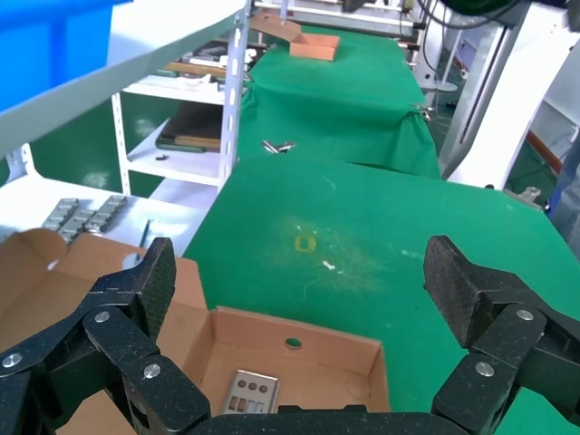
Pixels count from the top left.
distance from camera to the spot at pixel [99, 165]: 2.084 meters
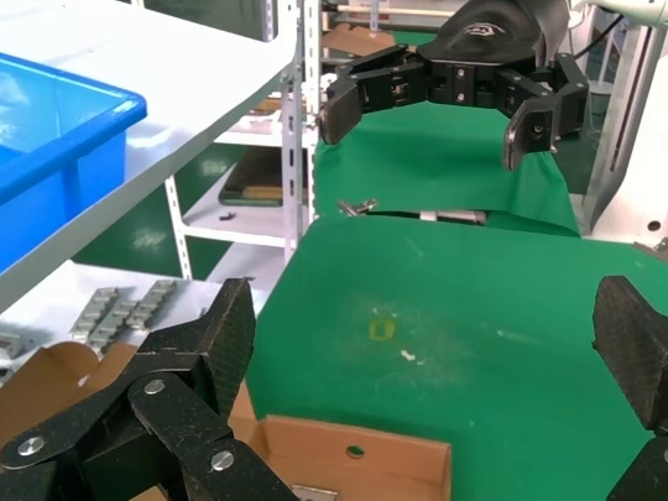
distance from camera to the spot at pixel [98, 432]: 0.101 meters
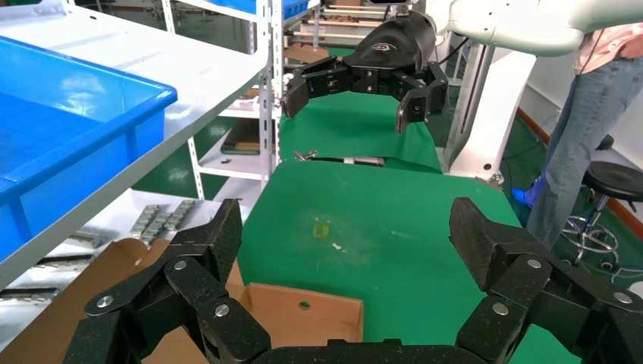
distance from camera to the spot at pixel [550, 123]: 2.941 meters
